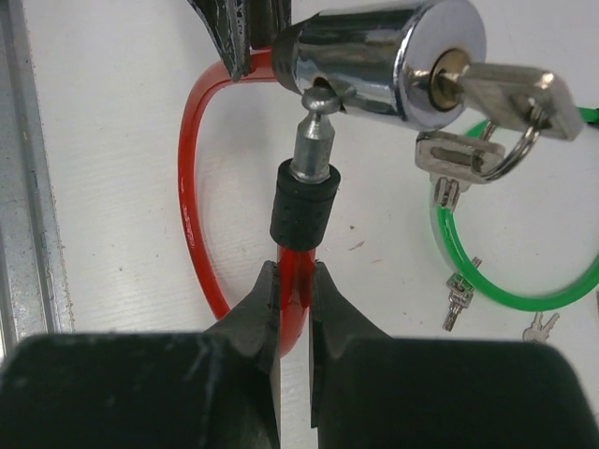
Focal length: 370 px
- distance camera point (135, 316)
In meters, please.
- 0.280 meters
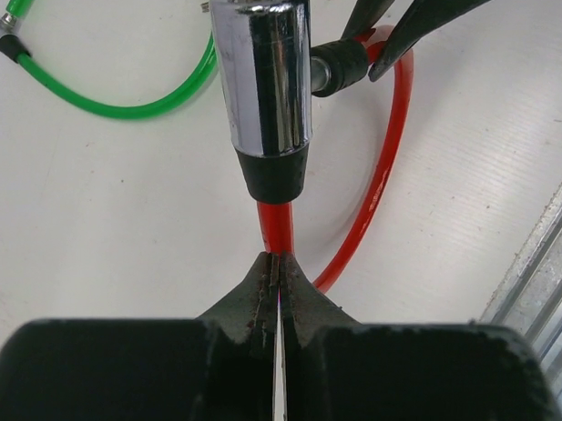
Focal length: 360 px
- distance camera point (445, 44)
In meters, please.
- 0.289 meters
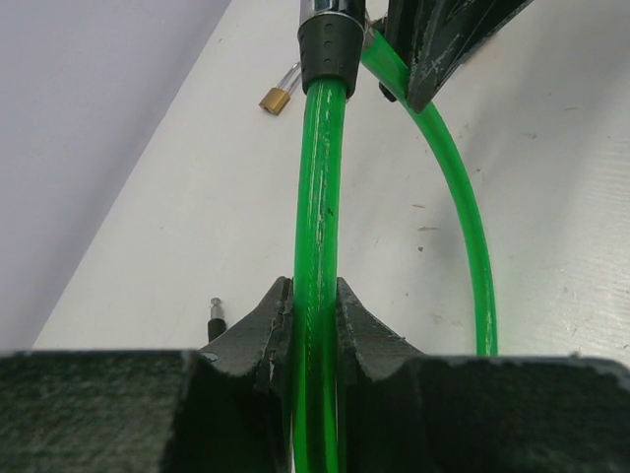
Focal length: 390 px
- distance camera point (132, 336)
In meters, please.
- 0.419 meters
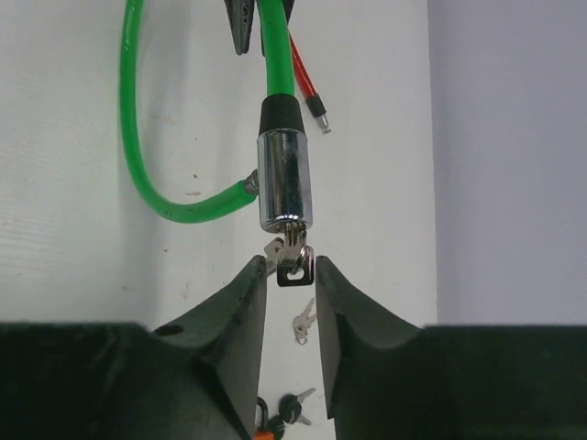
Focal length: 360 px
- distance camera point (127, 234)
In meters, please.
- 0.278 meters
